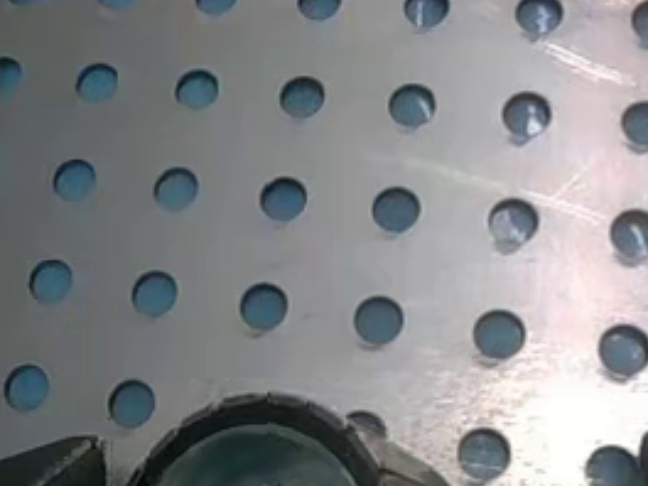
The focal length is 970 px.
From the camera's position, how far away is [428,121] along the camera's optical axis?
132 millimetres

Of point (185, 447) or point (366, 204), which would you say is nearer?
point (185, 447)

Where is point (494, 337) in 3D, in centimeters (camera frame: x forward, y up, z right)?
(12.1, -1.2, 2.1)

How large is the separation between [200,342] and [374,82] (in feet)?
0.138

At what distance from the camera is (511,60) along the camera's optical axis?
5.25 inches

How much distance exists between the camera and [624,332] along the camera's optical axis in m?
0.119

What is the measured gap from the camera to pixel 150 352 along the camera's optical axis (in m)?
0.124

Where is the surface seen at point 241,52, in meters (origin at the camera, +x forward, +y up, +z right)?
(0.139, 0.026, -0.011)

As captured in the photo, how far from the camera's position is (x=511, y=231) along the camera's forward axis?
0.411ft

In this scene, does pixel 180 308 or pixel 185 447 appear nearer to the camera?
pixel 185 447

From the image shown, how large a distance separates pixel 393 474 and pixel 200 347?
0.133 ft

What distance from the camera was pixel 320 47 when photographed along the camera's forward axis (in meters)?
0.138

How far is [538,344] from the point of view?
0.119 metres

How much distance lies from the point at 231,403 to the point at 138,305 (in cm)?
3.3

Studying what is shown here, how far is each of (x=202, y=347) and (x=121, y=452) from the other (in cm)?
1.7

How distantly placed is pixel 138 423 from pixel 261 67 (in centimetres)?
5.2

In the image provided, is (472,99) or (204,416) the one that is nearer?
(204,416)

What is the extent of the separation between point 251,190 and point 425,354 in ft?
0.106

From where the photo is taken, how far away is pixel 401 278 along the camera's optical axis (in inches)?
4.88

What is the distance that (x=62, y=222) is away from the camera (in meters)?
0.133

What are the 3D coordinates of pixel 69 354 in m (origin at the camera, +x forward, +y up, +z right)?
(0.126, -0.015, -0.033)
